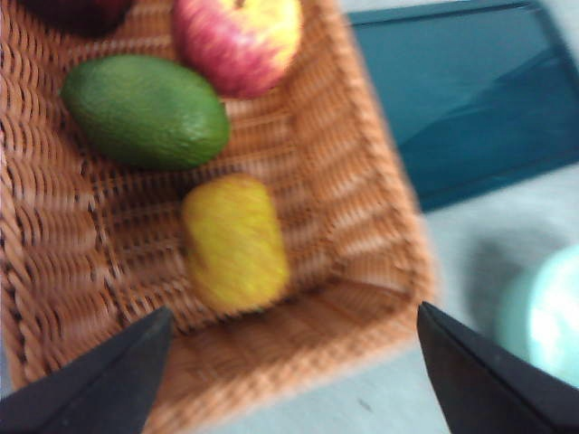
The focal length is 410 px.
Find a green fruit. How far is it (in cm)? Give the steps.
Pixel: (146, 111)
Edges: (129, 165), (161, 58)
Size in pixels = sqrt((161 - 129)^2 + (165 - 58)^2) = 112 px
Real size ≈ 5.6 cm
Distance = focal length * real size / size in pixels = 410 * 5.6 / 112 = 20.5 cm
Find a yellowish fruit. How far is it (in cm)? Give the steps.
Pixel: (235, 242)
Edges: (218, 179), (247, 311)
Size in pixels = sqrt((247 - 218)^2 + (311 - 179)^2) = 135 px
Real size ≈ 6.7 cm
Distance = focal length * real size / size in pixels = 410 * 6.7 / 135 = 20.3 cm
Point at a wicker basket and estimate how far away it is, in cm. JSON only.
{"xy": [363, 225], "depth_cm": 24.1}
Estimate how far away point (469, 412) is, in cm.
9.3
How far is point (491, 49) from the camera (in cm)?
35.5
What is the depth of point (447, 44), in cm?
34.2
